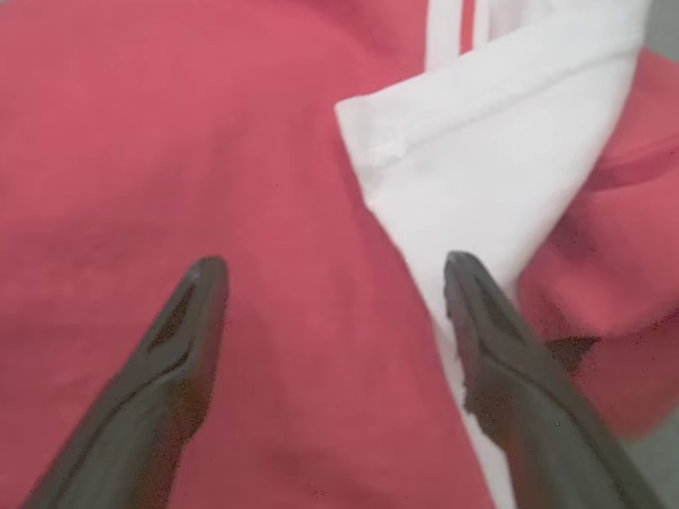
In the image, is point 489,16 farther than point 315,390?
Yes

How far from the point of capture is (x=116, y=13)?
0.484ft

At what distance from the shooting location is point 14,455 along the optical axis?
0.100 m

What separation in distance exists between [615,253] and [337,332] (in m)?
0.059

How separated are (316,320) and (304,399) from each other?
0.054 ft

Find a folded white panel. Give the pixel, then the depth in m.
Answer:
(515,142), 0.120 m

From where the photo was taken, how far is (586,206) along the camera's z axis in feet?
0.391

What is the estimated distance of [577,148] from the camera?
11.7cm

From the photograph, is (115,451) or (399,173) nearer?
(115,451)

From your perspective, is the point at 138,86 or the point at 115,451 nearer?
the point at 115,451

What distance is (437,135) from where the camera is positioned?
0.124m

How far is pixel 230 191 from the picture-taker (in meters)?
0.125

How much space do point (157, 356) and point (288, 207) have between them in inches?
2.17

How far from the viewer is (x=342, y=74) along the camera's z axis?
0.468 feet

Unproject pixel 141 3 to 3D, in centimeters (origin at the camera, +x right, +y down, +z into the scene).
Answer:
(-5.6, -7.1, 15.1)

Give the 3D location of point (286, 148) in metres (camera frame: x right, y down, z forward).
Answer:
(-0.013, -0.026, 0.133)

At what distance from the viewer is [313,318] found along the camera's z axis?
0.396 feet

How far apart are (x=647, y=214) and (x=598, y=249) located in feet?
0.041
